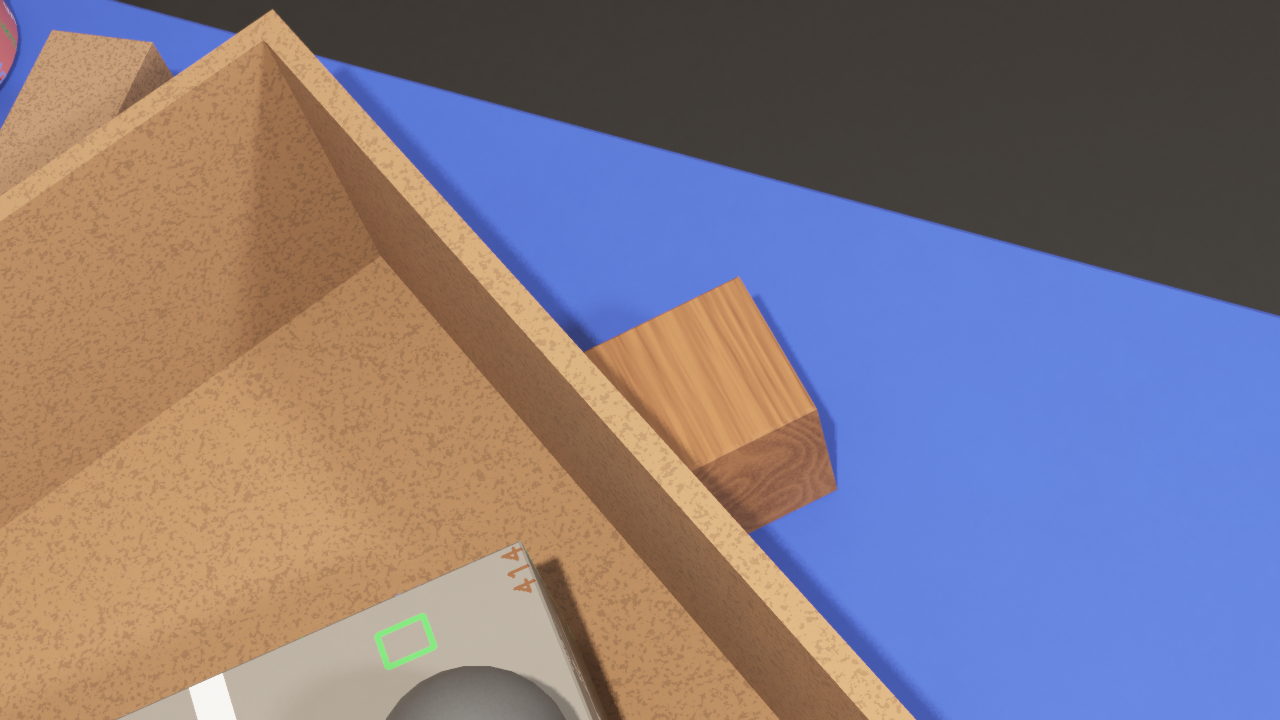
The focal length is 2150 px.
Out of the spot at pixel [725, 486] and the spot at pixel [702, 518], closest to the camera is the spot at pixel [702, 518].
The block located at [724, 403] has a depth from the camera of 618 millimeters.
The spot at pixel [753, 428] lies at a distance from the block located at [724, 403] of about 12 millimeters.
